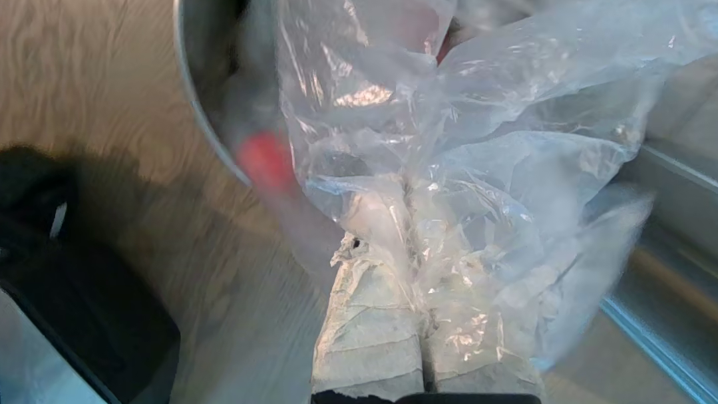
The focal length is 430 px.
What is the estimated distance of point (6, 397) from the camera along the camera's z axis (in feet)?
1.218

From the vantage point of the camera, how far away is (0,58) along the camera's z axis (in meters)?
0.530

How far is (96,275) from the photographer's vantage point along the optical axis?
0.450 meters

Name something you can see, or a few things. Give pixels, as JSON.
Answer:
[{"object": "bag", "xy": [471, 140]}]

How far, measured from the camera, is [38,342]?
0.359 metres

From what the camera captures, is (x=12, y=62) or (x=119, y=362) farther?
(x=12, y=62)

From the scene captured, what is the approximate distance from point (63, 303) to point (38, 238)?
0.074 meters

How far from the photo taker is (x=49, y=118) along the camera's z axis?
55.3cm

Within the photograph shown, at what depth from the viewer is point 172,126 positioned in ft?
1.819

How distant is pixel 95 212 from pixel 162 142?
0.473 feet

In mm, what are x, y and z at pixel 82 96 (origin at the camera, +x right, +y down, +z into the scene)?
(-346, -132, 543)

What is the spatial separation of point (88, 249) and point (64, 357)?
0.703 ft

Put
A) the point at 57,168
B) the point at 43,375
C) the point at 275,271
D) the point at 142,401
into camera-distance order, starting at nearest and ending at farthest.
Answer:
the point at 43,375 → the point at 142,401 → the point at 57,168 → the point at 275,271

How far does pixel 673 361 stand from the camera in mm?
385

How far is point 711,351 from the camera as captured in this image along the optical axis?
34.4cm

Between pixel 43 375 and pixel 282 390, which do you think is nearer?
pixel 43 375

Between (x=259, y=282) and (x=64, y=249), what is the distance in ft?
0.858

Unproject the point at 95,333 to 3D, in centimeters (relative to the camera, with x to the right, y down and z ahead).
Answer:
(-24.9, 12.4, 40.4)
